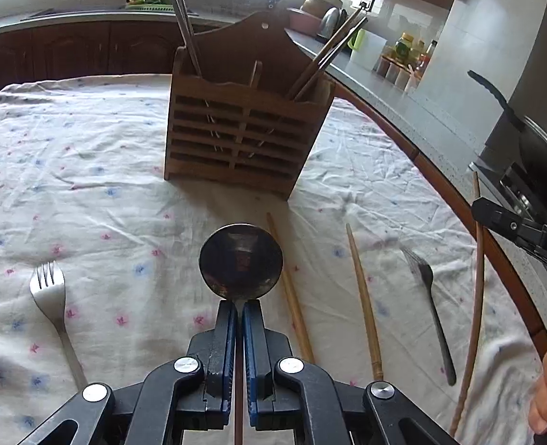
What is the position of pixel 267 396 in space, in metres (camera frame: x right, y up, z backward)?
(0.000, -0.046, -0.069)

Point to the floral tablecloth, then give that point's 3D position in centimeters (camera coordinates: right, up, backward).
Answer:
(83, 187), at (-18.8, 3.7, -25.0)

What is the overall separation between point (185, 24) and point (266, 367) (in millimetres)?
282

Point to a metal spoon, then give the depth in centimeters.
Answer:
[241,261], 11.1 centimeters

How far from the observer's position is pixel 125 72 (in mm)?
1048

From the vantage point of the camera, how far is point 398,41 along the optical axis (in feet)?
3.587

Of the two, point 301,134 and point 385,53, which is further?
point 385,53

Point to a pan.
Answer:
(538, 158)

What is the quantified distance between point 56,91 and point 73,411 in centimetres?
53.3

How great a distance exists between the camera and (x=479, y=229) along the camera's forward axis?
0.600ft

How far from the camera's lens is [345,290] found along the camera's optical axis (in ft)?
0.885

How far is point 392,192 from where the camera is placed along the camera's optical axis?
17.38 inches

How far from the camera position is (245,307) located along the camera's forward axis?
0.111 meters

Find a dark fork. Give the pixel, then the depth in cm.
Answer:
[430,302], 29.5 cm

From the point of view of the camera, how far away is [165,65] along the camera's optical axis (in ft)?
3.593

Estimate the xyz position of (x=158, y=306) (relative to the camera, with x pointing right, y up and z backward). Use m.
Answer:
(-0.082, -0.061, -0.197)

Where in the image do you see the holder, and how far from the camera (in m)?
[246, 134], 0.276 m

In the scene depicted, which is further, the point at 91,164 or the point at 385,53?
the point at 385,53

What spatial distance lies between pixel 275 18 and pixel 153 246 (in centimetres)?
25.5

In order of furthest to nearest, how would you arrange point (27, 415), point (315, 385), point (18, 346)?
point (18, 346) → point (27, 415) → point (315, 385)

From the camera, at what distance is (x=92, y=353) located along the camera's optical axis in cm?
15.4

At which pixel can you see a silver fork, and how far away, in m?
[48,288], 0.160 m

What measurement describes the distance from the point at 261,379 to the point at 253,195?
261 millimetres
